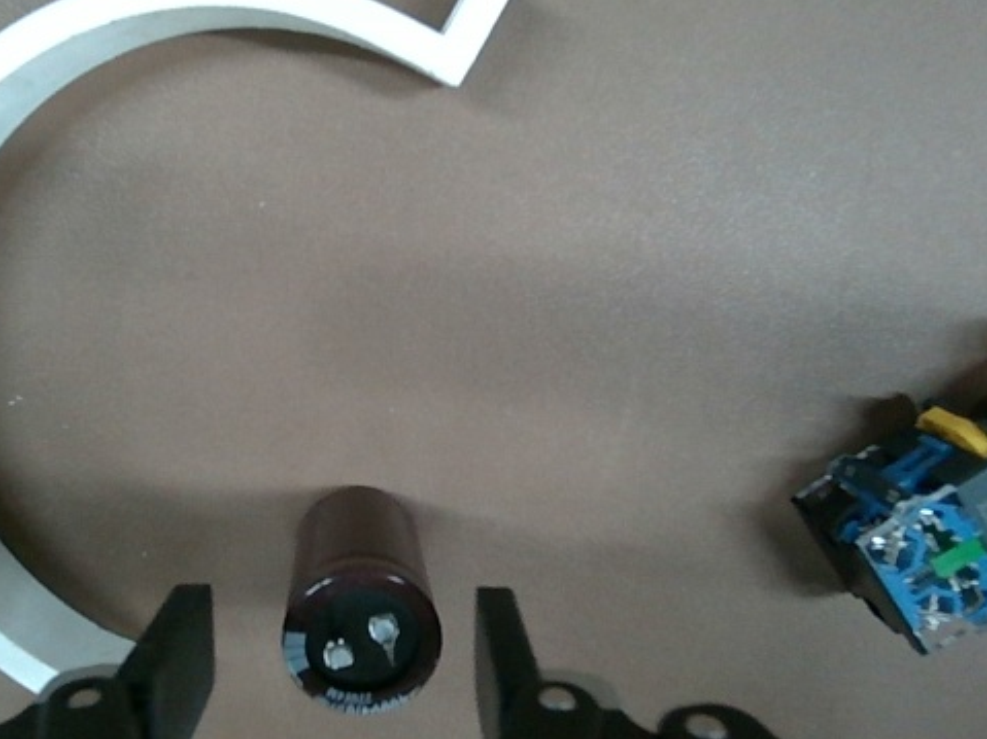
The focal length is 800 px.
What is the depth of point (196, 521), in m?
0.187
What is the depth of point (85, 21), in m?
0.148
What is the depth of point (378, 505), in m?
0.179
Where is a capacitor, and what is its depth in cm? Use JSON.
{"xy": [359, 614], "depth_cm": 14.4}
